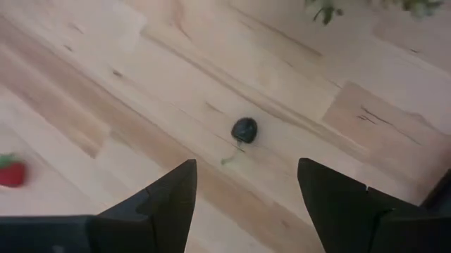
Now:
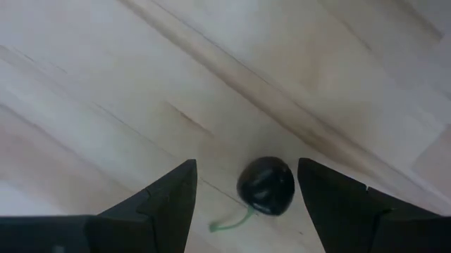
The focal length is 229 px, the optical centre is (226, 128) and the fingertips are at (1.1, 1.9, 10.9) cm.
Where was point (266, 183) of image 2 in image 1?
[243, 128]
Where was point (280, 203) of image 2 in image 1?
[251, 136]
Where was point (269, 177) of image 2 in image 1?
[245, 125]
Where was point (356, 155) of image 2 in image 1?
[294, 117]
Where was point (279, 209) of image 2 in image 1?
[250, 139]
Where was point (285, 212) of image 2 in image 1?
[254, 141]
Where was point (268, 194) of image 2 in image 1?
[244, 132]
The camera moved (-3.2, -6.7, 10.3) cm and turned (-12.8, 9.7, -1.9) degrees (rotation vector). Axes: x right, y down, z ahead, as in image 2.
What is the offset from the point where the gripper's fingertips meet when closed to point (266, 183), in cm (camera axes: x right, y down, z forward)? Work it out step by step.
Same point in image 1: (243, 128)
Lens distortion: small
Without the rotation = (243, 128) rotated by (12.8, -9.7, 1.9) degrees = (205, 76)
Shift in y = 76 - 183 = -107 px
Pixels from centre = 76 - 128 = -52 px
Depth = (focal length × move down - pixels from centre × move ahead) / shift = (229 × (-6.7) - (-52) × 10.3) / (-107) = (-1534.3 - (-535.6)) / (-107) = -998.7 / (-107) = 9.3 cm
Right of the camera = (x - centre x) × depth / focal length = (266 - 226) × 9.3 / 229 = 1.6 cm
Down from the camera = (y - centre y) × depth / focal length = (183 - 128) × 9.3 / 229 = 2.2 cm
Offset = (right, down, depth) - fingertips = (1.6, 2.2, 9.3) - (1.1, 1.9, 10.9) = (0.5, 0.3, -1.6) cm
Is that point where the fingertips would close? yes
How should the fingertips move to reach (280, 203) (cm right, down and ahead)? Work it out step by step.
Same point in image 1: (251, 136)
Lens distortion: small
Without the rotation = (251, 136) rotated by (12.8, -9.7, 1.9) degrees = (213, 84)
Shift in y = 84 - 203 = -119 px
Pixels from centre = 84 - 128 = -44 px
Depth = (focal length × move down - pixels from centre × move ahead) / shift = (229 × (-6.7) - (-44) × 10.3) / (-119) = (-1534.3 - (-453.2)) / (-119) = -1081.1 / (-119) = 9.1 cm
Right of the camera = (x - centre x) × depth / focal length = (280 - 226) × 9.1 / 229 = 2.1 cm
Down from the camera = (y - centre y) × depth / focal length = (203 - 128) × 9.1 / 229 = 3.0 cm
Offset = (right, down, depth) - fingertips = (2.1, 3.0, 9.1) - (1.1, 1.9, 10.9) = (1.0, 1.1, -1.8) cm
Is that point where the fingertips would close? yes
